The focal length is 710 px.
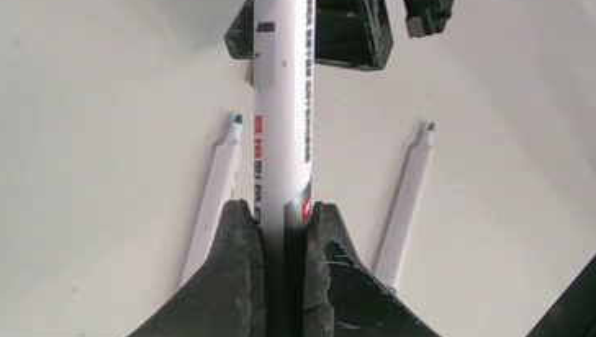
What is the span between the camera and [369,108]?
1.276 ft

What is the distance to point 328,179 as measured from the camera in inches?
14.16

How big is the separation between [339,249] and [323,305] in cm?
2.2

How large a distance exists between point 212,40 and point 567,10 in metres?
0.294

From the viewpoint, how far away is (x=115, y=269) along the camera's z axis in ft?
0.963

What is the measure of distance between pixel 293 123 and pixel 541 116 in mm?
377

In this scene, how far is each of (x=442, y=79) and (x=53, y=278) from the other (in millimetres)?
254

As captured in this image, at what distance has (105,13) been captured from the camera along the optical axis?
330 mm

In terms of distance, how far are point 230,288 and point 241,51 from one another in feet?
0.759

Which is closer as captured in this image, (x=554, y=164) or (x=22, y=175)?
(x=22, y=175)

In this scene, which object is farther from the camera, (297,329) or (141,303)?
(141,303)

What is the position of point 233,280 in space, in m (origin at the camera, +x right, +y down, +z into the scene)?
(-0.009, 0.016, 0.100)

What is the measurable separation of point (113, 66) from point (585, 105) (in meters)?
0.327

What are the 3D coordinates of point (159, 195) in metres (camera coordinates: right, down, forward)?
(-0.062, 0.012, 0.314)

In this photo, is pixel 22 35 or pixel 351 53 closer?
pixel 351 53

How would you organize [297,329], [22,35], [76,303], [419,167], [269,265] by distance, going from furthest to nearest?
1. [419,167]
2. [22,35]
3. [76,303]
4. [269,265]
5. [297,329]

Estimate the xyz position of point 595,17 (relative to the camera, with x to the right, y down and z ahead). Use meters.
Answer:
(0.225, -0.115, 0.527)

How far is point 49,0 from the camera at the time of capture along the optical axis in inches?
12.57

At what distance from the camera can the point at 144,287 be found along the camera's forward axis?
297 millimetres

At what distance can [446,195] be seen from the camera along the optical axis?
39.4 cm

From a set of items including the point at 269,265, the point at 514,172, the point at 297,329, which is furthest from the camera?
the point at 514,172

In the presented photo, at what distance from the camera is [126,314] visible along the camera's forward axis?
29.0 centimetres

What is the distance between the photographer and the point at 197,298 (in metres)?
0.094
